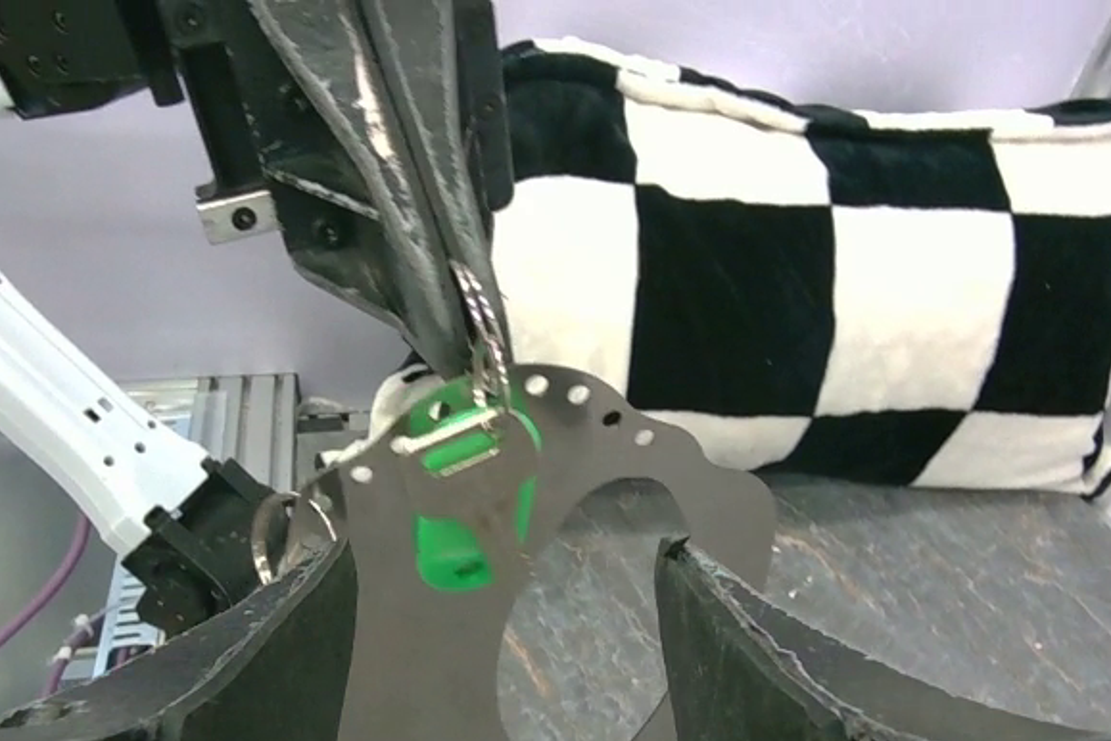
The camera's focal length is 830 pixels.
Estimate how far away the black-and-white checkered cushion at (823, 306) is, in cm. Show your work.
Real size ≈ 28.1 cm
Edge pixels: (806, 471), (845, 110)
Apparent size = sqrt((845 - 806)^2 + (471 - 110)^2) = 363 px
Distance from the camera = focal length * real size / apparent size = 830 * 28.1 / 363 = 64.3 cm
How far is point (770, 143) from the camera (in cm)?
58.9
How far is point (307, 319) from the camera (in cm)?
76.6
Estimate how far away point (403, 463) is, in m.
0.15
